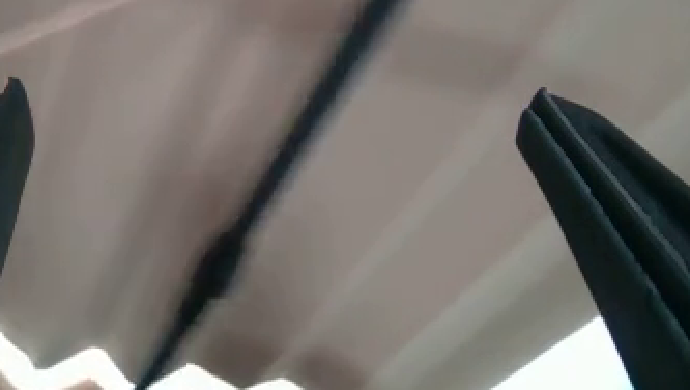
Does pixel (425, 212) lie farther from the camera than pixel (396, 326)? -> Nope.
Depth reading at pixel (243, 7)? -> 60.5 cm.
Which is nearer in depth, pixel (539, 262) or pixel (170, 23)? -> Pixel (170, 23).
Compare the depth of pixel (46, 59) and pixel (137, 150). Which is farther? -> Pixel (137, 150).
